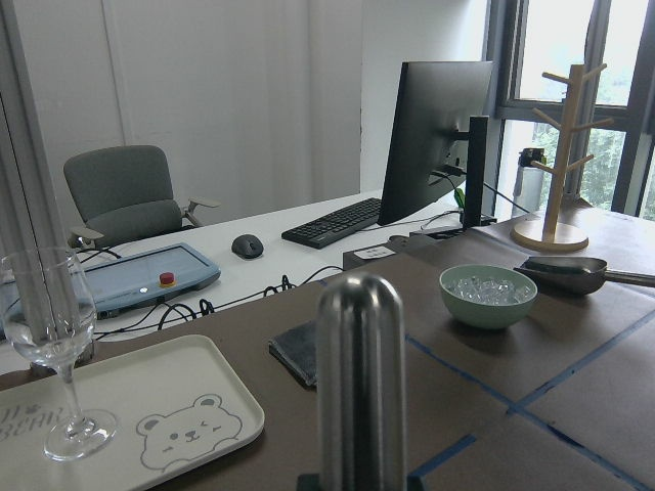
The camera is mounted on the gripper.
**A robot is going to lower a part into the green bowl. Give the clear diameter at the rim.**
approx. 12.3 cm

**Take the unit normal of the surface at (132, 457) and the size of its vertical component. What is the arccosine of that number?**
approx. 1°

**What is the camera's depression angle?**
approx. 22°

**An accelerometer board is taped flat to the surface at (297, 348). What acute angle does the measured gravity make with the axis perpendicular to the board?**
approx. 5°

